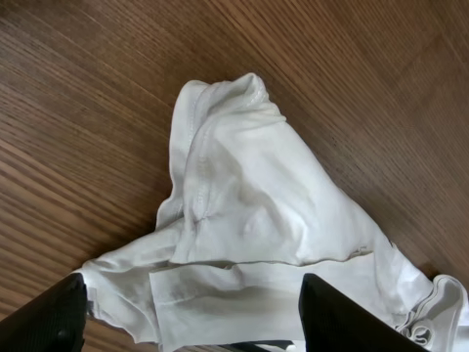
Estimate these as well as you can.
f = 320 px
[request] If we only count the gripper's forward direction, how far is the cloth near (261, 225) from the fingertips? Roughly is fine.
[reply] 4 in
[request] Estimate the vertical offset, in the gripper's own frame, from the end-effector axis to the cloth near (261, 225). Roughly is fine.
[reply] 2 in down
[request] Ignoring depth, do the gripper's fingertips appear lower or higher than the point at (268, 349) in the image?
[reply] higher
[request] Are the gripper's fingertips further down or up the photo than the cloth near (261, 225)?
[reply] down
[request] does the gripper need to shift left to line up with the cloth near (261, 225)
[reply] no
